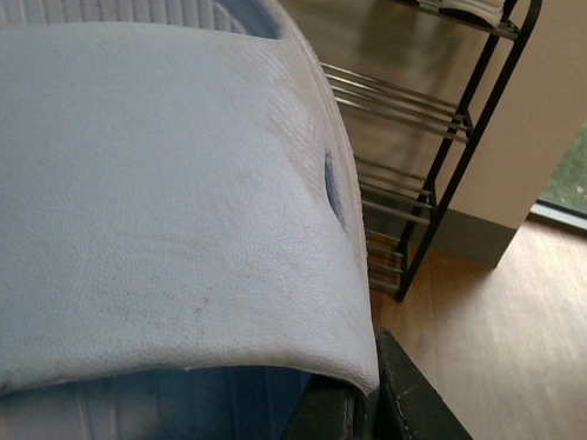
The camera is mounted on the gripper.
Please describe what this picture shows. A large, pale, textured object with a curved edge fills the left side of the view, while a rack with dark uprights and metal bars stands against a wall on a wood-toned floor behind it.
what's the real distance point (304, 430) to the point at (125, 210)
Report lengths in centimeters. approx. 4.1 cm
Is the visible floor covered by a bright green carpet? No, it is not.
